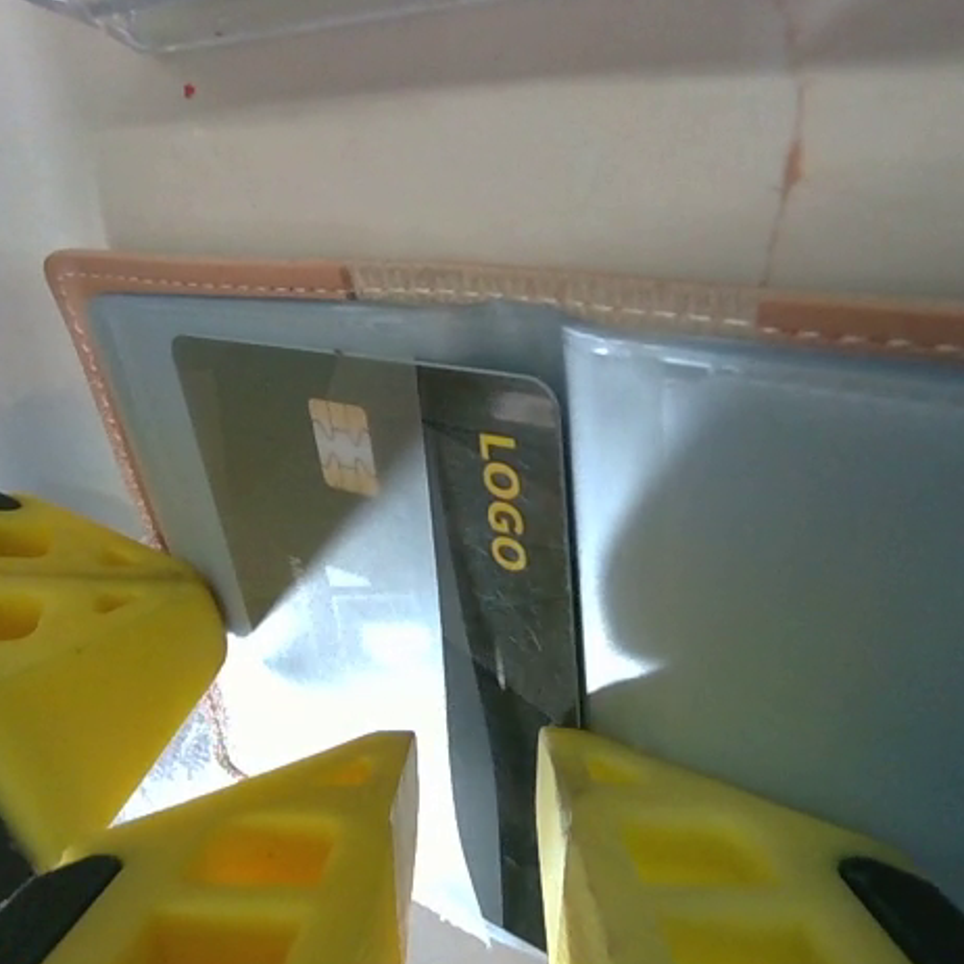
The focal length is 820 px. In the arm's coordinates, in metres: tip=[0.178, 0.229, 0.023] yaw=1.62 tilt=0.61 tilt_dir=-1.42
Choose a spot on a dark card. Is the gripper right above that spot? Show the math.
Dark card: pixel (503, 666)
Spot straight below the gripper: (502, 744)
Error right in the image ~ 0.001 m
Error up in the image ~ 0.013 m
Image right, in the arm's axes = (cos(yaw), sin(yaw)) = (cos(1.62), sin(1.62)) = (-0.049, 0.999)
Image up, in the arm's axes = (-sin(yaw), cos(yaw)) = (-0.999, -0.049)
Move = error right * image right + error up * image up = 0.001 * (-0.049, 0.999) + 0.013 * (-0.999, -0.049) = (-0.013, 0.000) m
New position = tip + move = (0.178, 0.229) + (-0.013, 0.000) = (0.165, 0.229) m
Length of the move = sqrt((-0.013)**2 + 0.000**2) = 0.013 m
Lined up (within 0.02 m)? 0.013 < 0.02, so yes
